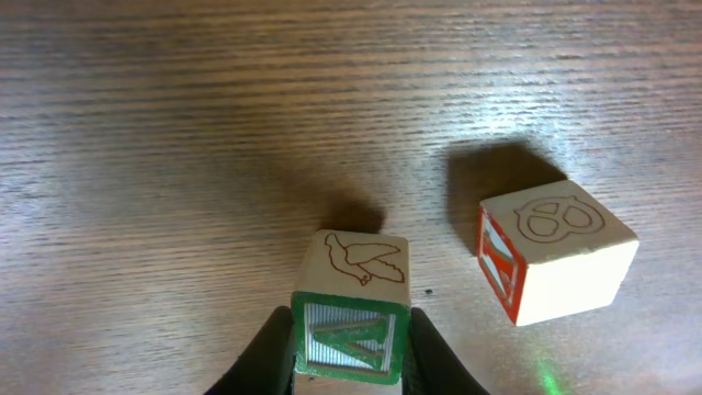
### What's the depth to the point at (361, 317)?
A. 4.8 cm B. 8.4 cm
B. 8.4 cm

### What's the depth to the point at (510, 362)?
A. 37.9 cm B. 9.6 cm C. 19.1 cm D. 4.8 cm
C. 19.1 cm

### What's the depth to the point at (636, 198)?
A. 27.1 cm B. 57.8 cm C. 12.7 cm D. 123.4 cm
C. 12.7 cm

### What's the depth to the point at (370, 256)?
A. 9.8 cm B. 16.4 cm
A. 9.8 cm

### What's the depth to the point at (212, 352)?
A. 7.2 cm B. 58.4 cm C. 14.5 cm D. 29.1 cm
C. 14.5 cm

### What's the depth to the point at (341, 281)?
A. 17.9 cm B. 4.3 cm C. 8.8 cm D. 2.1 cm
C. 8.8 cm

